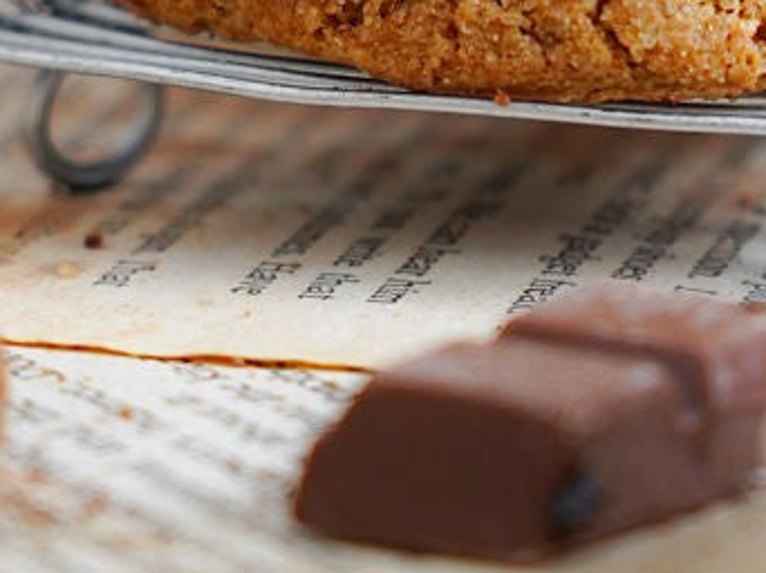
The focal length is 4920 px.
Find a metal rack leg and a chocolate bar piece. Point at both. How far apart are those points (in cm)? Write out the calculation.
Metal rack leg: at (101, 164), depth: about 44.2 cm
Chocolate bar piece: at (554, 426), depth: about 36.2 cm
Gap across the image: about 4.5 cm
Depth gap = 44.2 - 36.2 = 8.0 cm
Straight-line distance = sqrt(gap across the image^2 + depth gap^2) = sqrt(4.5^2 + 8.0^2) = 9.2 cm
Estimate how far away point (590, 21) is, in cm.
41.5
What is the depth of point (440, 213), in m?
0.438
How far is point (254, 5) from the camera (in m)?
0.425
